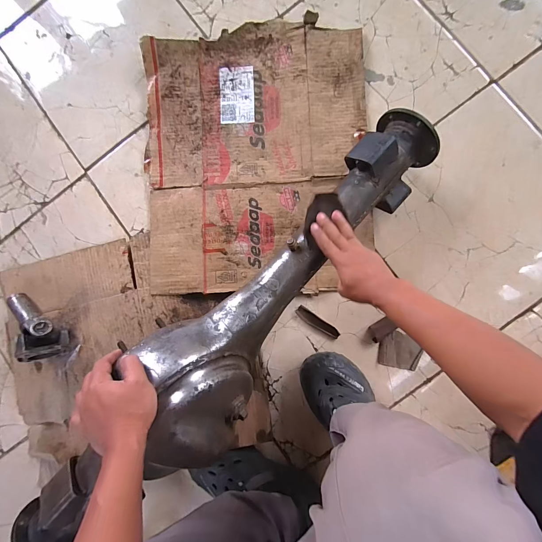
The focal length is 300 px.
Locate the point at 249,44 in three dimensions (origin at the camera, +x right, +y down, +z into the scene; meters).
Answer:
(-0.048, -0.501, 0.657)

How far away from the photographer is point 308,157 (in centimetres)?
63.0

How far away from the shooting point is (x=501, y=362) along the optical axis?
28.6cm

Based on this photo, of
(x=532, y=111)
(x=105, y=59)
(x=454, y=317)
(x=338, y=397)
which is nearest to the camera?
(x=454, y=317)

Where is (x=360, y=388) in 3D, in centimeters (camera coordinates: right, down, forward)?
(17.1, 22.4, 56.7)

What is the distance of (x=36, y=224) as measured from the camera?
699 millimetres

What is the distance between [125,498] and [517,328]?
27.99 inches

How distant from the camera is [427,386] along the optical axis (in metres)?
0.598

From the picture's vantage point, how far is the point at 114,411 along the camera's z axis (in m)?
0.344

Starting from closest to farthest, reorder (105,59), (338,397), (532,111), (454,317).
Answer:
1. (454,317)
2. (338,397)
3. (532,111)
4. (105,59)

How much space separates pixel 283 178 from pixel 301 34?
1.012ft

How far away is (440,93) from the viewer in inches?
24.39

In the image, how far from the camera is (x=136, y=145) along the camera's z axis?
2.222ft

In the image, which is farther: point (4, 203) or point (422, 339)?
point (4, 203)

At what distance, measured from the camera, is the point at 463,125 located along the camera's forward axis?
614 millimetres

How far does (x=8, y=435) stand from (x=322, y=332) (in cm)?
74.6

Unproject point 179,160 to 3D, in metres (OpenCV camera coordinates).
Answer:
(-0.205, -0.248, 0.664)

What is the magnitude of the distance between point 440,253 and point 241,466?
0.574m

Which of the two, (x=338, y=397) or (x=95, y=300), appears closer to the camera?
(x=338, y=397)

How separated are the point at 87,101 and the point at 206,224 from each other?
0.415m

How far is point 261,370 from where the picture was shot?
0.625 metres

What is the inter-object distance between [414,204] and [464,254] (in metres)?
0.143

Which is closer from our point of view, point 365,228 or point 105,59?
point 365,228
